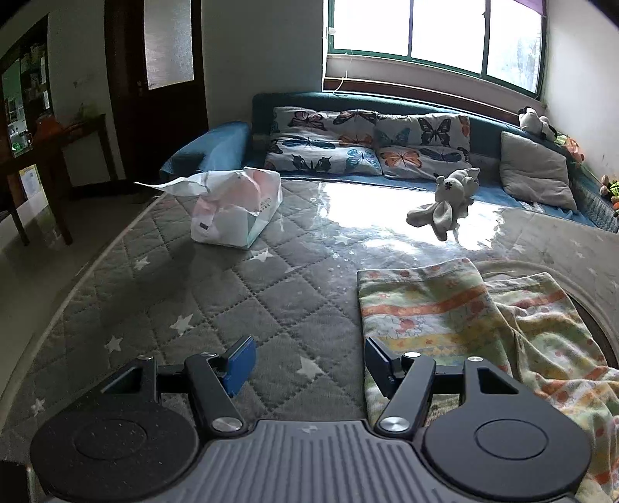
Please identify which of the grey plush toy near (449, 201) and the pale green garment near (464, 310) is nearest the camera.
The pale green garment is nearer.
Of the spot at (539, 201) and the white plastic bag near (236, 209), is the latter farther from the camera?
no
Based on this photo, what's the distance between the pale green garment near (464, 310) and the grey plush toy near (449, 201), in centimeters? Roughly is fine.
Straight line: 23 centimeters.
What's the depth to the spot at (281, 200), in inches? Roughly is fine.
Maybe 16 inches.
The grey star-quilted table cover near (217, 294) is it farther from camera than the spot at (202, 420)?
yes
